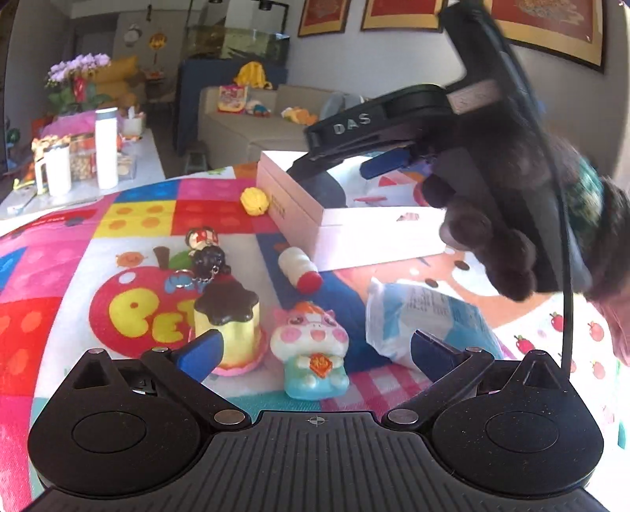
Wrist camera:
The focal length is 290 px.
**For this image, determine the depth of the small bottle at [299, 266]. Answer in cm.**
Depth: 24.9 cm.

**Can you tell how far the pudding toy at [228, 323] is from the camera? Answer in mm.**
Depth: 146 mm.

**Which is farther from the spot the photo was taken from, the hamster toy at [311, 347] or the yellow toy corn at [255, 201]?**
Farther: the yellow toy corn

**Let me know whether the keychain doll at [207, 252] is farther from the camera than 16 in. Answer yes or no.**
no

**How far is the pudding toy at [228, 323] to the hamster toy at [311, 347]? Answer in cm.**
That's roughly 5.4 cm.

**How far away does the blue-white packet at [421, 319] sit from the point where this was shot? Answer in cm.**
Close to 18.6 cm.

